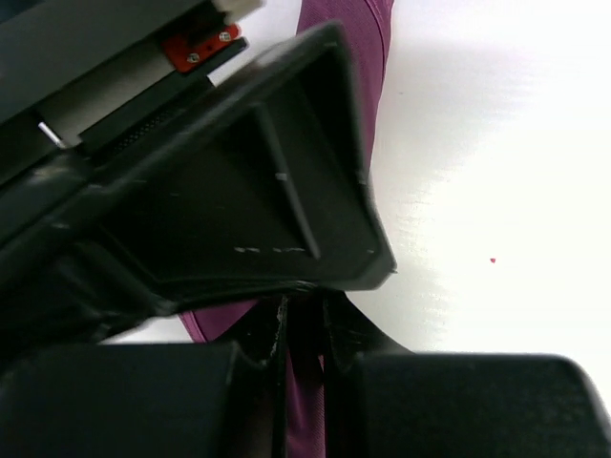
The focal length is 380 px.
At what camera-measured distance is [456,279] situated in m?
0.149

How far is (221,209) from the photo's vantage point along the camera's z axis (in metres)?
0.077

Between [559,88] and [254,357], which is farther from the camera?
[559,88]

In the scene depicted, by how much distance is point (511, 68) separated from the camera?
0.149 meters

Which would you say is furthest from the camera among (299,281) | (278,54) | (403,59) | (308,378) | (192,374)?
(403,59)

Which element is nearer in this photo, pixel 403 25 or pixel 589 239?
pixel 589 239

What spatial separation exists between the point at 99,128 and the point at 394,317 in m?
0.125

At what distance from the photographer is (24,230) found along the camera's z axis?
2.20 inches

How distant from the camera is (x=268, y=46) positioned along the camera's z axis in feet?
0.575

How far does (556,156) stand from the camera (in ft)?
0.468

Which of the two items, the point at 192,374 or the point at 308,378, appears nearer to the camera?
the point at 192,374

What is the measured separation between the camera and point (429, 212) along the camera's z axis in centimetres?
15.3

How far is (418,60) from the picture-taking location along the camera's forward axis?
15.8cm

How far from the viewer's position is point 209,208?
0.248ft

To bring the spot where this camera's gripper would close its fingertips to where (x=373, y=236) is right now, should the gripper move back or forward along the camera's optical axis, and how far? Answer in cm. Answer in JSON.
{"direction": "back", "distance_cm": 4.1}

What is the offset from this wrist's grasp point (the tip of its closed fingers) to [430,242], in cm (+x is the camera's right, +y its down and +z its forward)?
(5.0, -1.4, 0.3)

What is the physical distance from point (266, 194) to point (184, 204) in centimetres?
1.8

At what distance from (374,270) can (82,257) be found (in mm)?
77

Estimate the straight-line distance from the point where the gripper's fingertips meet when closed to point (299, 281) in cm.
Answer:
5.4

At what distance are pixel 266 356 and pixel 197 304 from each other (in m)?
0.018

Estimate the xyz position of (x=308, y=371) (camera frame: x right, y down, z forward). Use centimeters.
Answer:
(-0.1, 5.1, 13.4)

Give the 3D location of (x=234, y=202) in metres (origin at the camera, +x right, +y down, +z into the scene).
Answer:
(-0.016, -0.006, 0.079)

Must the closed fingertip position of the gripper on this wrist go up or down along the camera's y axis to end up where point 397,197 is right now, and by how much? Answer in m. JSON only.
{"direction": "up", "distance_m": 0.033}

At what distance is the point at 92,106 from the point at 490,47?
0.495 feet

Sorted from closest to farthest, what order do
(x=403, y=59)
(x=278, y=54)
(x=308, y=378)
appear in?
1. (x=278, y=54)
2. (x=308, y=378)
3. (x=403, y=59)

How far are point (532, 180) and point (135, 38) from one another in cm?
14.2

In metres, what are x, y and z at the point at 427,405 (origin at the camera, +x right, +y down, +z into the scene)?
(0.010, 0.015, 0.031)
